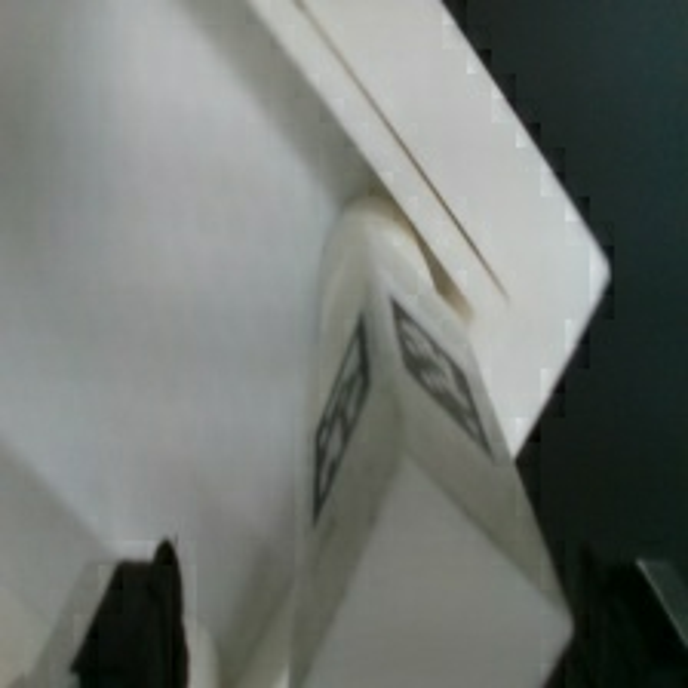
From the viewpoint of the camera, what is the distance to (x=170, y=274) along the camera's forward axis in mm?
159

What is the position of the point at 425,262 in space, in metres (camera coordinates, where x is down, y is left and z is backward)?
(-0.012, -0.022, -0.138)

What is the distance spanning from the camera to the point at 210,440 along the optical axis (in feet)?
0.558

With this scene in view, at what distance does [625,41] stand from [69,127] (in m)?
0.172

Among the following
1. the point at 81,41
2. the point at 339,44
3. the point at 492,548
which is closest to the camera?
the point at 492,548

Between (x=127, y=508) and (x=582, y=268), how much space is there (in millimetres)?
156

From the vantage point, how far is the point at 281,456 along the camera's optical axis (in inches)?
6.77

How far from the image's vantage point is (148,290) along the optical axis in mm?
159

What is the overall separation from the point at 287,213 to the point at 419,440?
9.5 cm

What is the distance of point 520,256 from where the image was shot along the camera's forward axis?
135 mm

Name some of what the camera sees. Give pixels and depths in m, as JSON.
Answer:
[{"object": "leg", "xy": [406, 431], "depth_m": 0.070}]

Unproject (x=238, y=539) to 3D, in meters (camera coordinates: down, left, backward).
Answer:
(0.041, 0.041, -0.178)

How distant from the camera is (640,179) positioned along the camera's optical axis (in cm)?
16.0

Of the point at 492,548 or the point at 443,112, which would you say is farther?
the point at 443,112

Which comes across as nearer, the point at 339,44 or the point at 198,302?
the point at 339,44

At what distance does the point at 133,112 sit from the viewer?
148 millimetres

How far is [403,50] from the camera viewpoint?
0.403ft

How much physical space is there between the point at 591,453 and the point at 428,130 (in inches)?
4.02
